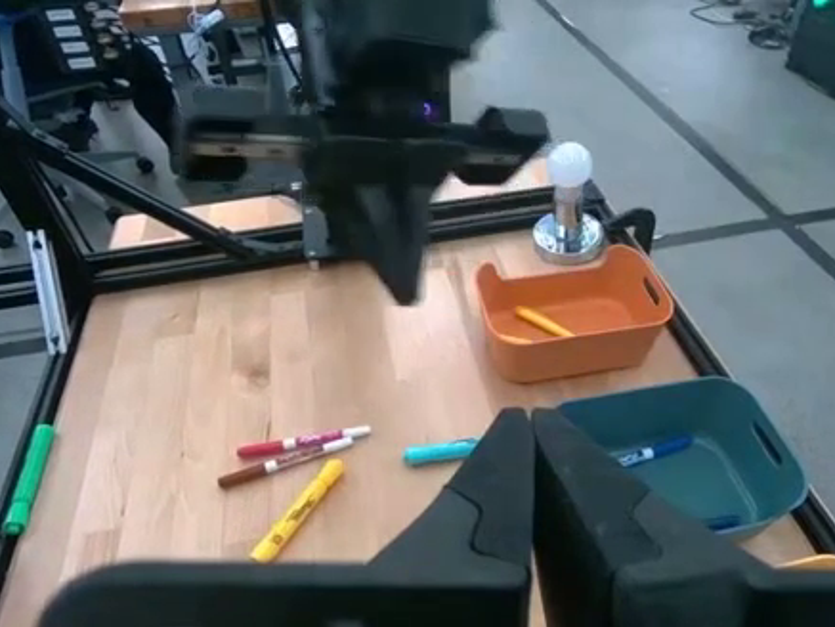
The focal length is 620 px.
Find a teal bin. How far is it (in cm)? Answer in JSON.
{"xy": [734, 476], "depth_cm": 58.2}
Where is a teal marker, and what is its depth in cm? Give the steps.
Location: (42, 432)
Opposite edges: (11, 534), (47, 425)
Size in the image = √((47 - 11)² + (534 - 425)²) = 115 px
Actual size ≈ 11.7 cm
Depth = focal length × actual size / size in the image = 620 × 11.7 / 115 = 63.1 cm
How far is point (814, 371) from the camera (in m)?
1.770
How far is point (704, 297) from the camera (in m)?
2.018
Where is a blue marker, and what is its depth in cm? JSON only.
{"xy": [667, 448], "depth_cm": 60.8}
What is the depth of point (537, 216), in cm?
90.1
